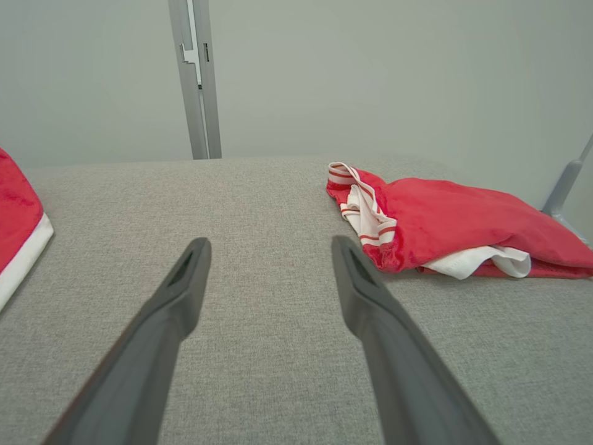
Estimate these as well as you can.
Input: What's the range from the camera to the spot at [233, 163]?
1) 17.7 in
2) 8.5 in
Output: 1) 17.7 in
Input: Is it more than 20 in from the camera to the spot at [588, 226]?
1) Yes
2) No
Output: 1) Yes
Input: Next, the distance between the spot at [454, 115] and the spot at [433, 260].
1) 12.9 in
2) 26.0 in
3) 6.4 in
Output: 2) 26.0 in
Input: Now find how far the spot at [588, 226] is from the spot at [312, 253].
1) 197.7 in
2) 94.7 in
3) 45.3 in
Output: 3) 45.3 in
